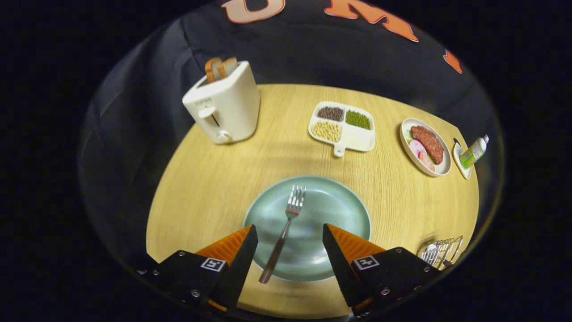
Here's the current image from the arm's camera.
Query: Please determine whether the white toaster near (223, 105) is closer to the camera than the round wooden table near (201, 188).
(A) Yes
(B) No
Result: (A) Yes
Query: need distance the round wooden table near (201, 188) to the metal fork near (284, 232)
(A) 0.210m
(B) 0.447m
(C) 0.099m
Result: (A) 0.210m
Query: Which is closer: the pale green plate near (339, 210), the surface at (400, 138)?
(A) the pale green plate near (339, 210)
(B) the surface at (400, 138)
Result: (A) the pale green plate near (339, 210)
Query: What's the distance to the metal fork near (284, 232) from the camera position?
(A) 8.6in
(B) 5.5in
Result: (A) 8.6in
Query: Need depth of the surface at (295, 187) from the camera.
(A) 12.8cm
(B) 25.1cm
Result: (B) 25.1cm
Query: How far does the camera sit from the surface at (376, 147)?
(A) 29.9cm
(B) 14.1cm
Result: (A) 29.9cm
